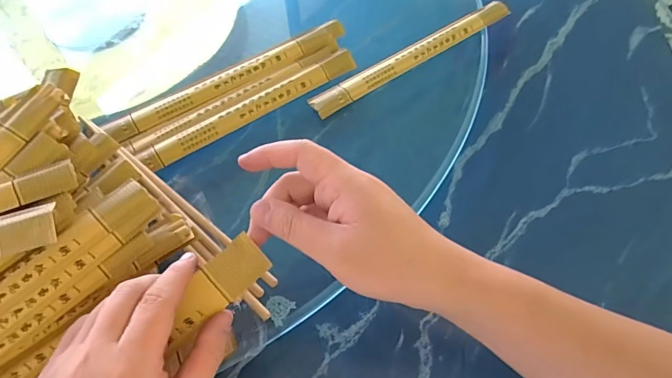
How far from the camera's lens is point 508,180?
425 mm

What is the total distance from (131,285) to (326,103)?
25.9cm

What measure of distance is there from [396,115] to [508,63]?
0.165 metres

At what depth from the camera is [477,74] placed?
45.6 centimetres

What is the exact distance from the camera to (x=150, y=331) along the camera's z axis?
0.238m

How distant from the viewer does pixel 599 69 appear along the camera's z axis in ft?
1.646

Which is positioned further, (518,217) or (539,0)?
(539,0)

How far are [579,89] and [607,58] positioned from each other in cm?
6.7

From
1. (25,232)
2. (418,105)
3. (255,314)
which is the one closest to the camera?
(25,232)

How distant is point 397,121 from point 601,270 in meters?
0.231

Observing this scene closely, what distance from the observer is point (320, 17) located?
1.867ft

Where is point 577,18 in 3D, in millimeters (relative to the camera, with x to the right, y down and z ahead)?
(304, -214, 555)

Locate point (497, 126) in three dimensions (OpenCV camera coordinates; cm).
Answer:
(17.3, -6.6, 46.6)

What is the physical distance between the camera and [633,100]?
47.9cm

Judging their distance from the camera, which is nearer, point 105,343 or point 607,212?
point 105,343

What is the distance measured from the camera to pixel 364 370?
334 millimetres

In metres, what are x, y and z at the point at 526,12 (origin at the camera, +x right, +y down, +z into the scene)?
(0.243, -0.224, 0.562)

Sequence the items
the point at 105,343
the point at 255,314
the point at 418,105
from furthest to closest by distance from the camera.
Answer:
the point at 418,105 → the point at 255,314 → the point at 105,343

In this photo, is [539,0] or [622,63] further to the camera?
[539,0]

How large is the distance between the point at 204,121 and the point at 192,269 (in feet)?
0.633

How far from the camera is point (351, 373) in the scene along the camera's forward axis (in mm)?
334

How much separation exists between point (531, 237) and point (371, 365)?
7.24 inches

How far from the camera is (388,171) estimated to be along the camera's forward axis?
41.4cm
